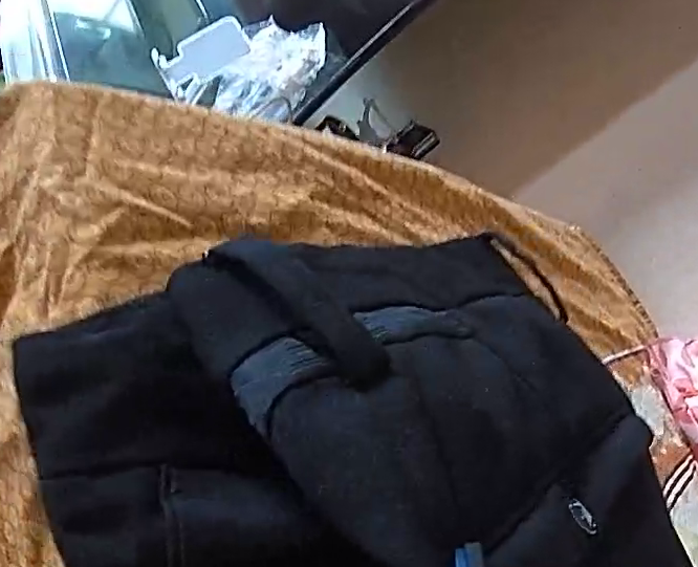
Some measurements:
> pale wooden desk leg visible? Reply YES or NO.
NO.
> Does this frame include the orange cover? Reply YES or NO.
YES.
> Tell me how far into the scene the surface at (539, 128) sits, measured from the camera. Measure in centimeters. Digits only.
73.6
